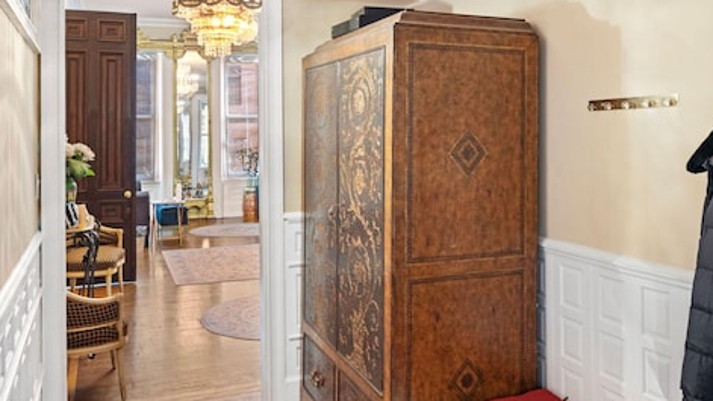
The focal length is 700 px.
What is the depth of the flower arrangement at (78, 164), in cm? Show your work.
Opposite edges: (77, 142), (77, 181)
True span ≈ 25.0 cm
Span in pixels = 181 - 142 = 39 px
Depth = focal length · true span / span in pixels = 700 · 25.0 / 39 = 448.7 cm
